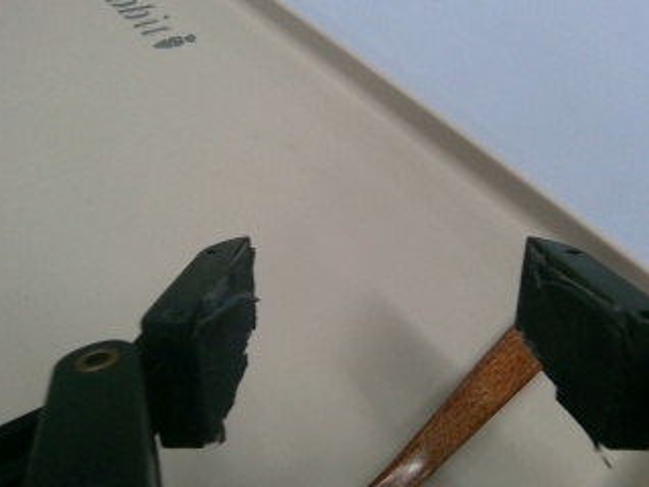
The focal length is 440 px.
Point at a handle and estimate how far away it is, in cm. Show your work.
Pixel: (459, 412)
Edge pixels: (442, 407), (473, 435)
Apparent size = sqrt((473 - 442)**2 + (435 - 407)**2) = 42 px
Real size ~ 1.2 cm
Depth = focal length * real size / apparent size = 440 * 1.2 / 42 = 12.6 cm
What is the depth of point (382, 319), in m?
0.146
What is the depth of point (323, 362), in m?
0.139
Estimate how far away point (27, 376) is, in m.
0.135
